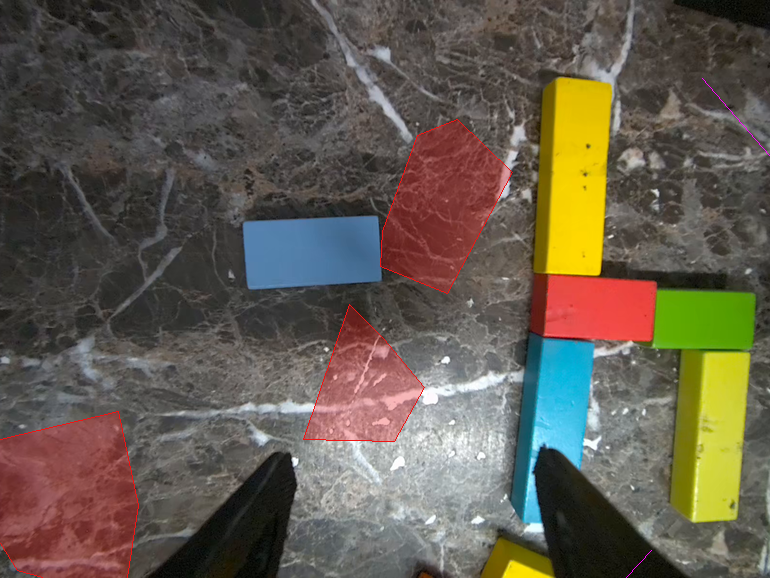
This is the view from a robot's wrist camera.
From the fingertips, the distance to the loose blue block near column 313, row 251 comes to 9.3 cm.
